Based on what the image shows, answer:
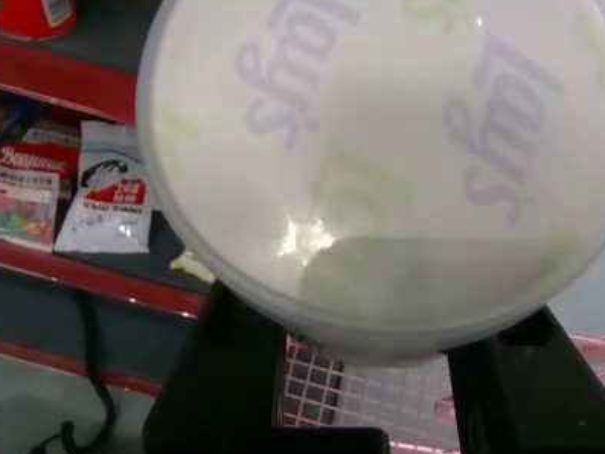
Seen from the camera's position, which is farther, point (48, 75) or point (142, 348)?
point (142, 348)

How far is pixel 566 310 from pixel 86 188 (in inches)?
53.44

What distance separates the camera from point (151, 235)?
2.640 ft

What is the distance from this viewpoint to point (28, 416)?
109.4 centimetres

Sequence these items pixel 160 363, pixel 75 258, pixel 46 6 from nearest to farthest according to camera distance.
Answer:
pixel 46 6
pixel 75 258
pixel 160 363

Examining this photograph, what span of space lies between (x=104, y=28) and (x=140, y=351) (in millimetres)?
805

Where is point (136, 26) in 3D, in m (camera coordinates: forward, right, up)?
(0.448, -0.148, 0.179)

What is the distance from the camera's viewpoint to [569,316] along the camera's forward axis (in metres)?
1.483

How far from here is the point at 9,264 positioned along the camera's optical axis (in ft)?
2.600

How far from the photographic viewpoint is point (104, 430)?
1084 mm

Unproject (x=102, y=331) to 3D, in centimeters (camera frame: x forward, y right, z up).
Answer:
(110.5, -42.9, -22.4)

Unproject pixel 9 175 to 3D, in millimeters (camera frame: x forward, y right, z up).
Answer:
(797, -456, 80)

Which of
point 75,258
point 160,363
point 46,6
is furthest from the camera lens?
point 160,363

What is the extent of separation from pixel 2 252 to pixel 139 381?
0.441 metres

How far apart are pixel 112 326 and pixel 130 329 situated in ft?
0.131

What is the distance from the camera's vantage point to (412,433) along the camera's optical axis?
1108mm

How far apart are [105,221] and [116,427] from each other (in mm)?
543

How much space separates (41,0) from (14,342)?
0.888 m

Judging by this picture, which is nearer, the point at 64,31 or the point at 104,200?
the point at 64,31

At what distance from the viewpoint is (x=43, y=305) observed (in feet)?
3.661

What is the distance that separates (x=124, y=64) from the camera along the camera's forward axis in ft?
1.371

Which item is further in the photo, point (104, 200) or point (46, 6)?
point (104, 200)

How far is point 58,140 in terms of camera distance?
0.838m
